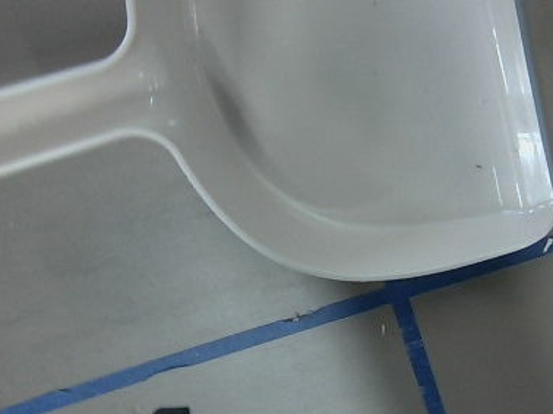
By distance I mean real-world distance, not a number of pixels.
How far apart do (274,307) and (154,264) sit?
0.066 meters

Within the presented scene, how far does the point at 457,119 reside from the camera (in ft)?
1.092

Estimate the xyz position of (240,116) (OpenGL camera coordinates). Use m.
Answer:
(-0.017, 0.044, -0.341)

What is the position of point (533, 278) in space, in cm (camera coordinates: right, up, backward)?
(13.6, -3.8, -34.9)

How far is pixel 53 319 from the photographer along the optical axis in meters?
0.375

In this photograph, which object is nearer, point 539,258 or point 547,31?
point 547,31

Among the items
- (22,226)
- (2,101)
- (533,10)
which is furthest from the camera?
(22,226)

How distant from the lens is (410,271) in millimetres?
304

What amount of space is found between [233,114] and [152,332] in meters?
0.125

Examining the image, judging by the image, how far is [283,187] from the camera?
0.348 metres

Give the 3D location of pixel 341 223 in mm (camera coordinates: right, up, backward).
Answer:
(33, -8, -347)

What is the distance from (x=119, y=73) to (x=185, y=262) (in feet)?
0.340

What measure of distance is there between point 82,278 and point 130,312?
30 mm

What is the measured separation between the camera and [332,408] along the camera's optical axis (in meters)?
0.375

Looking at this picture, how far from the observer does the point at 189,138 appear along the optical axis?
32.4 centimetres

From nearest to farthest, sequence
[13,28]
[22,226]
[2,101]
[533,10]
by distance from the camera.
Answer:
[2,101] < [533,10] < [13,28] < [22,226]

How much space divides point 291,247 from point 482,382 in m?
0.137

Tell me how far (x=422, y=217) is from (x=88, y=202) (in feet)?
0.554

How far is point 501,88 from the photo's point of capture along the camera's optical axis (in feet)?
1.074

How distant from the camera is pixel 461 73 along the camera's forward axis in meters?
0.328

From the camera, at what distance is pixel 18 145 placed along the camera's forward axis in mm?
295

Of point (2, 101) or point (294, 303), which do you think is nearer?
point (2, 101)

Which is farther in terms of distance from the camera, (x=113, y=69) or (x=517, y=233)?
(x=517, y=233)
